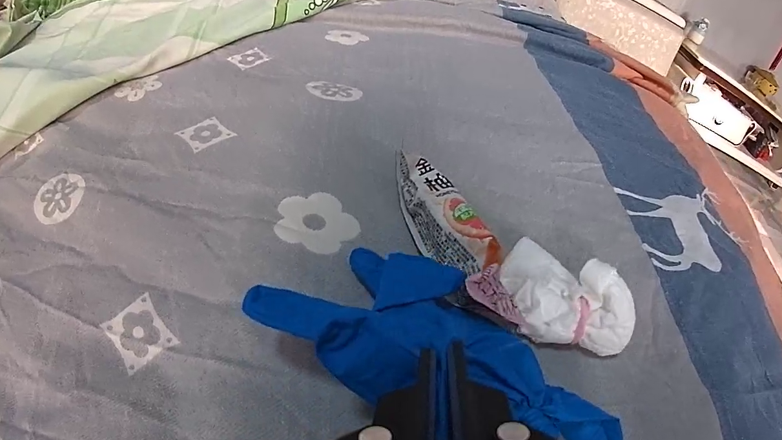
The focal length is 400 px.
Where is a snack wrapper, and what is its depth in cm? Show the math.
Pixel: (444, 215)
Edges: (412, 237), (462, 197)
Apparent size = sqrt((462 - 412)^2 + (237 - 197)^2) = 64 px
Real size: about 3.6 cm
Distance from the camera = focal length * real size / apparent size = 400 * 3.6 / 64 = 22.5 cm
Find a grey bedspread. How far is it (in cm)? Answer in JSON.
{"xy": [179, 221], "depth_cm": 19.0}
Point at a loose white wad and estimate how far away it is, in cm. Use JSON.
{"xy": [565, 298], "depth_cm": 19.4}
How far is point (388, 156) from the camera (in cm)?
26.0
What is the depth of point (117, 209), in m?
0.18
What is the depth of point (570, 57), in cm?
46.1
